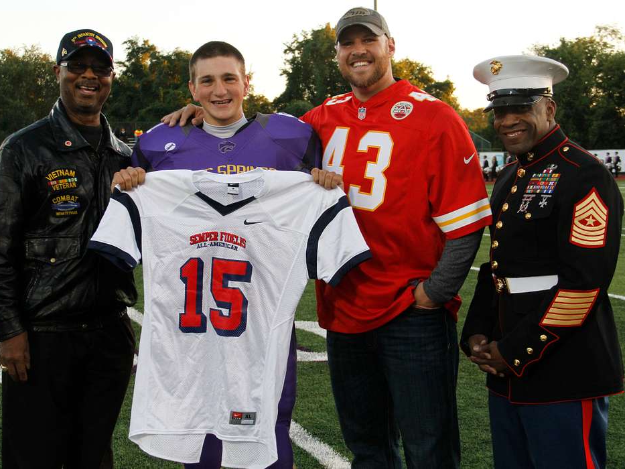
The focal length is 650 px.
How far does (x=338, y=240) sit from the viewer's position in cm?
273

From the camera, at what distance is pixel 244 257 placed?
9.07 feet

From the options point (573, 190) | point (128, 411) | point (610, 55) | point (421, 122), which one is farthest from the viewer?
point (610, 55)

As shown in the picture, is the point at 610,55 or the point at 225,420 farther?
the point at 610,55

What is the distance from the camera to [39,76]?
68.6 meters

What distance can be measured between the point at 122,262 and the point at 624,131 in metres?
60.2

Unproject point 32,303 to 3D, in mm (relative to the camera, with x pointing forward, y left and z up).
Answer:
(2777, 1204, -295)

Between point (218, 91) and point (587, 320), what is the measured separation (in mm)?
1768

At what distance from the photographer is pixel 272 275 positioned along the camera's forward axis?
2760mm

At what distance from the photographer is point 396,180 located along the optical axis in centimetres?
282

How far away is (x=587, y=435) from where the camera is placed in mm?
2396

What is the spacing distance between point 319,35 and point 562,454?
212ft

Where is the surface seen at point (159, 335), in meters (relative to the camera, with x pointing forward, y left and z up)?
(2.70, 0.64, -0.42)

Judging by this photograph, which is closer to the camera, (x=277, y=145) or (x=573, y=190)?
(x=573, y=190)

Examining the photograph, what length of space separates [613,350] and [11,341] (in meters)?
2.41

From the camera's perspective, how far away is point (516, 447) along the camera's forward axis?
259cm

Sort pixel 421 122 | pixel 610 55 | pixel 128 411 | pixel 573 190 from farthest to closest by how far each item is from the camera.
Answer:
pixel 610 55, pixel 128 411, pixel 421 122, pixel 573 190

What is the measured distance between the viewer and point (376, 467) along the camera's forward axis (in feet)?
9.84

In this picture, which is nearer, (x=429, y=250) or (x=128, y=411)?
(x=429, y=250)

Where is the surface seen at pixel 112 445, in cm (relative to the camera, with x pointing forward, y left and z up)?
(390, 120, -127)

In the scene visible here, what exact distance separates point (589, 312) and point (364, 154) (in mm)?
1123

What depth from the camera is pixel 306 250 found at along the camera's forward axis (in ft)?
9.03

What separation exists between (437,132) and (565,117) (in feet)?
198
